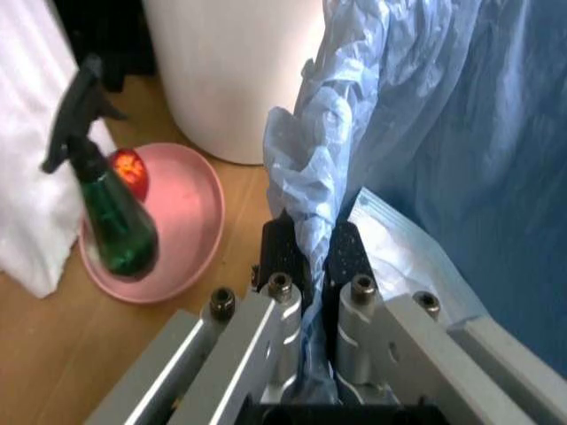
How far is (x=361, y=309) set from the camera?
0.303ft

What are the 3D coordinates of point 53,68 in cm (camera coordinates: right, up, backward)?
(-26.6, 12.7, -33.3)

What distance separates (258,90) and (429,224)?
0.893 ft

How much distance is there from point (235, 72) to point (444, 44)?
0.29 meters

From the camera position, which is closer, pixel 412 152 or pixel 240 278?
pixel 412 152

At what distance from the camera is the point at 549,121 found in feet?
0.57

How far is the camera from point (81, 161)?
283 mm

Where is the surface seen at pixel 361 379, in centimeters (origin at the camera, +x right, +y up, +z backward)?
(2.8, -4.3, -9.9)

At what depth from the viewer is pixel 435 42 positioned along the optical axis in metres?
0.17

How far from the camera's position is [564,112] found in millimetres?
168

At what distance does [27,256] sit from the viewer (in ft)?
1.14

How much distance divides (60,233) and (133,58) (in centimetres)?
30.9

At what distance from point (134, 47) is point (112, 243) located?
0.37 meters

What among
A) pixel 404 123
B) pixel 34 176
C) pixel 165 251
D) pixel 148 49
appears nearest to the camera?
pixel 404 123

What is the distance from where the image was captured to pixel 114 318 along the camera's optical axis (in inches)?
15.77

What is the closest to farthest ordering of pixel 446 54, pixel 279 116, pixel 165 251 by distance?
pixel 279 116
pixel 446 54
pixel 165 251

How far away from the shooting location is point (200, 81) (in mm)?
423

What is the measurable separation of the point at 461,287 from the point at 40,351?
1.619 ft

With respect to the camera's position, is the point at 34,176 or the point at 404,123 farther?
the point at 34,176

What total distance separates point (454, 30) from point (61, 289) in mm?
503

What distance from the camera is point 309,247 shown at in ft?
0.36

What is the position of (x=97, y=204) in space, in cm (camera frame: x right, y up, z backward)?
(-20.6, 0.7, -32.1)

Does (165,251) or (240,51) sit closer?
(240,51)
